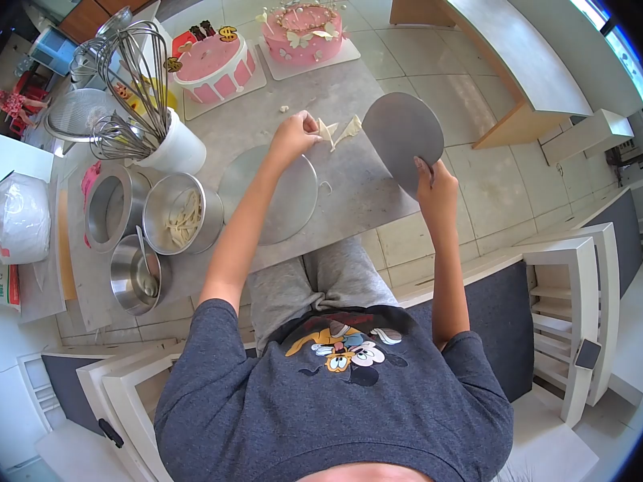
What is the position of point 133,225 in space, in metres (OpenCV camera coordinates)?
(-0.376, -0.035, 0.391)

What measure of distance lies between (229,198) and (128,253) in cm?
25.8

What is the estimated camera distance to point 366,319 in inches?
15.19

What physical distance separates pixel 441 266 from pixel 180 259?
47.2cm

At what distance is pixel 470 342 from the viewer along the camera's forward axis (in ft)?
0.889

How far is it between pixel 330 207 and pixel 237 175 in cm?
19.4

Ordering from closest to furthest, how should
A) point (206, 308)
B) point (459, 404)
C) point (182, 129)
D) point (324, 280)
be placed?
point (459, 404) → point (206, 308) → point (182, 129) → point (324, 280)

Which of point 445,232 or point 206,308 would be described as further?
point 445,232

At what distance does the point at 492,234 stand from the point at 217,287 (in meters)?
1.029

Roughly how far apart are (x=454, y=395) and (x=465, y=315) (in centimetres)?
18.9

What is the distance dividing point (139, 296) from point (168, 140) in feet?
1.095

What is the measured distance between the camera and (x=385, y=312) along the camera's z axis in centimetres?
39.7

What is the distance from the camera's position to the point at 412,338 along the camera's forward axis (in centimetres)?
30.3

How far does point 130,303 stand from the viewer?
0.382m

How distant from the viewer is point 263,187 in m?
0.333

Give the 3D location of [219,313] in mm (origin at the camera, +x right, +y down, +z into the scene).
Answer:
(-121, 87, 269)

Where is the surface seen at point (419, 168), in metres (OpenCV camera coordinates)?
(0.141, -0.105, 0.326)

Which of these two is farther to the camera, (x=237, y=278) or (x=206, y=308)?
(x=237, y=278)

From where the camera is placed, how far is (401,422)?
6.12 inches

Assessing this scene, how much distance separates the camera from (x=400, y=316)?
0.363 meters

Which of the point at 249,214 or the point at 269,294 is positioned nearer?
the point at 249,214

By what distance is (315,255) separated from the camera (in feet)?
1.714

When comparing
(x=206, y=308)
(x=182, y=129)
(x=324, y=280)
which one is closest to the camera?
(x=206, y=308)
